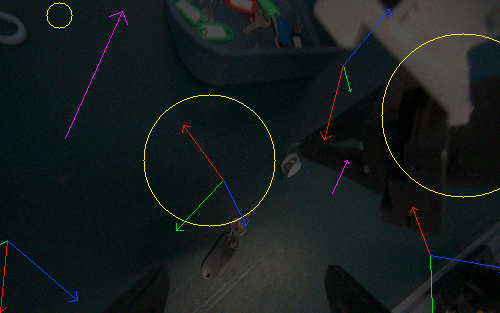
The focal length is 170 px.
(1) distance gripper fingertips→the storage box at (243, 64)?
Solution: That's about 6.4 inches.
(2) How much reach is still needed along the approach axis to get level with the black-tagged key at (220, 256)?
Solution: 2.4 inches along the approach axis.
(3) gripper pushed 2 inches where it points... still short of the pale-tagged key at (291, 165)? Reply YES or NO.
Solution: YES
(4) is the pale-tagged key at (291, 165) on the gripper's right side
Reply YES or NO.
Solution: YES
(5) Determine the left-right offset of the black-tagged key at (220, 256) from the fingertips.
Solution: Should be 1.1 inches to the left.
